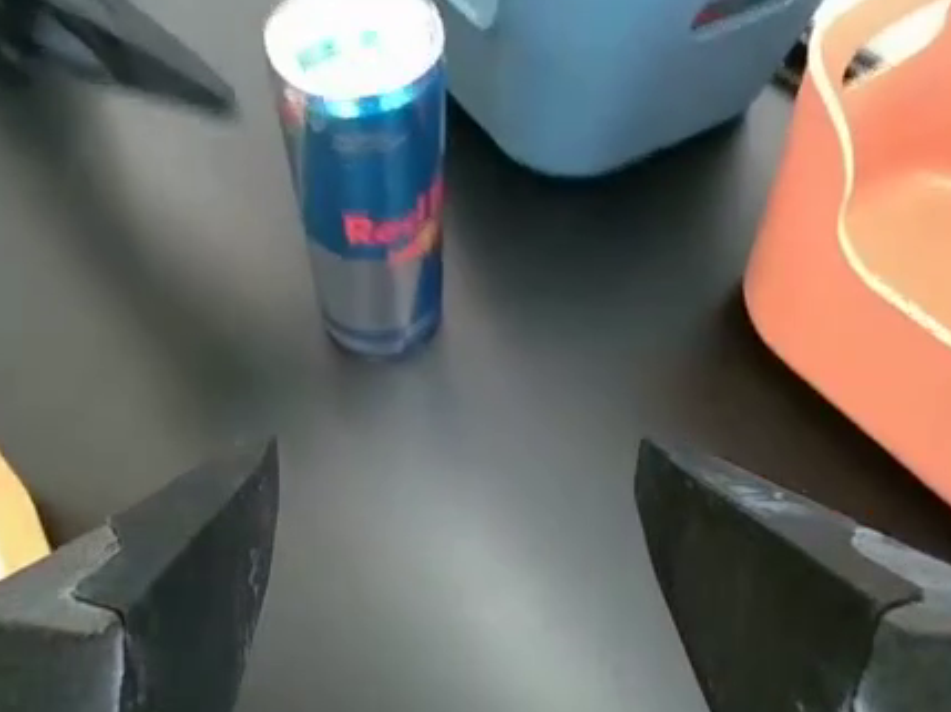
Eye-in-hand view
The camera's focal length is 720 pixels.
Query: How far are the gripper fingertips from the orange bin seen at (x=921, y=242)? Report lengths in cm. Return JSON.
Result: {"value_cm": 31.5}
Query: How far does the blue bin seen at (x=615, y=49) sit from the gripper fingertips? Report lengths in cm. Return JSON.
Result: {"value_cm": 23.0}
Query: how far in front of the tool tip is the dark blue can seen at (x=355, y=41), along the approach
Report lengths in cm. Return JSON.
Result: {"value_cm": 12.7}
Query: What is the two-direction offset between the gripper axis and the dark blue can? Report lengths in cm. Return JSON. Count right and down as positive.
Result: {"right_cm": -2.0, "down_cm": -6.5}
